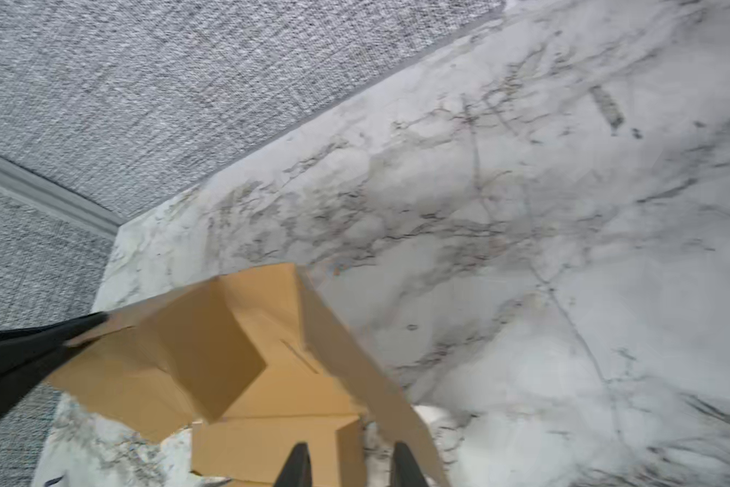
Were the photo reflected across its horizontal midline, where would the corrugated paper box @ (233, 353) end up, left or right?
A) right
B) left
B)
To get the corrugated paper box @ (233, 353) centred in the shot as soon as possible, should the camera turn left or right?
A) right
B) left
B)
